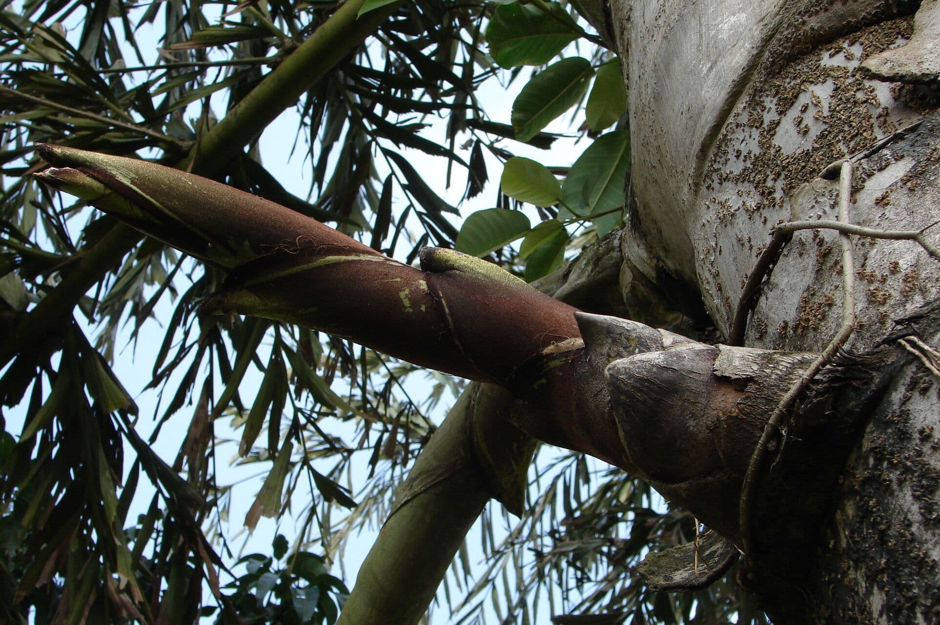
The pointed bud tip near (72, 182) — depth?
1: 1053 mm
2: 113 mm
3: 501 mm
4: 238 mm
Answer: 1
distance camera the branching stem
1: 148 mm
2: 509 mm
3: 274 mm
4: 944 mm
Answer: 4
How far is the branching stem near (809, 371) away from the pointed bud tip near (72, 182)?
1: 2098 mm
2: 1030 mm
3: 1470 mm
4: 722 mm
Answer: 4
